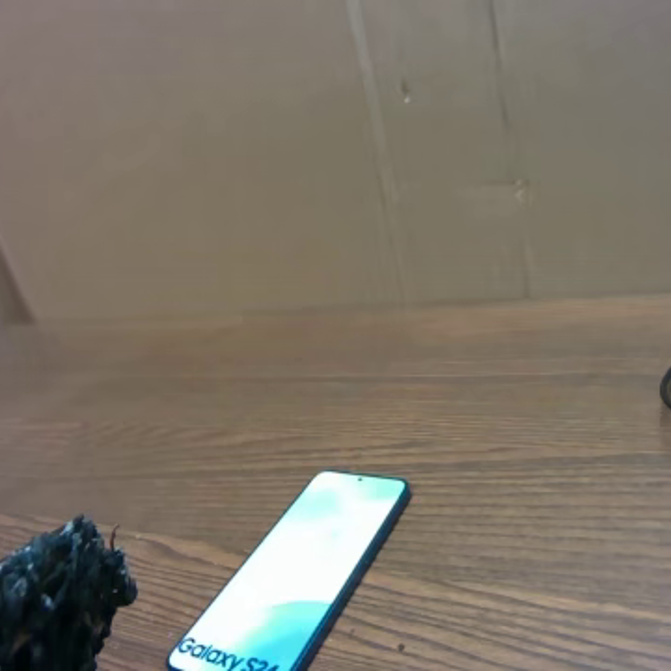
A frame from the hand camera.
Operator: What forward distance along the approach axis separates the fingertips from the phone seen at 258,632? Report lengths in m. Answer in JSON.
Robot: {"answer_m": 0.157}
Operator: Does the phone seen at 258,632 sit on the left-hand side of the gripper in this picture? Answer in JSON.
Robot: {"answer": true}
